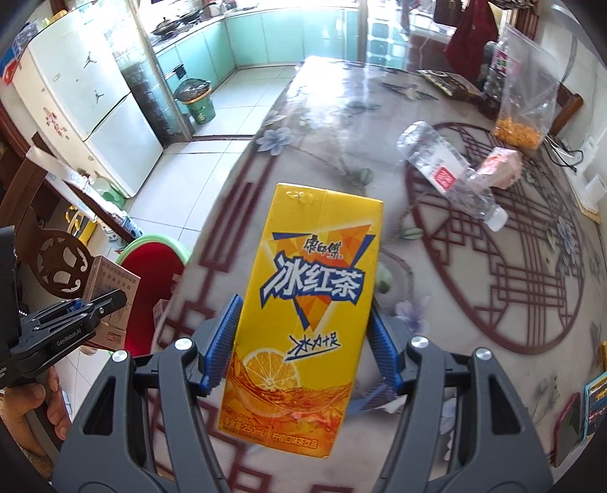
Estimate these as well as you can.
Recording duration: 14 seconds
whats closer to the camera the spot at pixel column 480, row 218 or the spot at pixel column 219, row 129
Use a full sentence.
Looking at the spot at pixel column 480, row 218 and the spot at pixel column 219, row 129, what sits nearer the lens is the spot at pixel column 480, row 218.

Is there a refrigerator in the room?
Yes

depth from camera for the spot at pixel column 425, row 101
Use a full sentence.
The camera's distance to the spot at pixel column 425, row 101 comes out to 382 mm.

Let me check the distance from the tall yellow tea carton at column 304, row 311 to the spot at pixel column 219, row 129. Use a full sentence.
As the crow flies, the tall yellow tea carton at column 304, row 311 to the spot at pixel column 219, row 129 is 1841 mm.

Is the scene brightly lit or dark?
Bright

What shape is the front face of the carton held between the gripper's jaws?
Rectangular

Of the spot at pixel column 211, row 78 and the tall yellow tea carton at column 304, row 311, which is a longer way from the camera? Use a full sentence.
Of the spot at pixel column 211, row 78 and the tall yellow tea carton at column 304, row 311, the more remote from the camera is the spot at pixel column 211, row 78.

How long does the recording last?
The recording lasts 14 seconds.

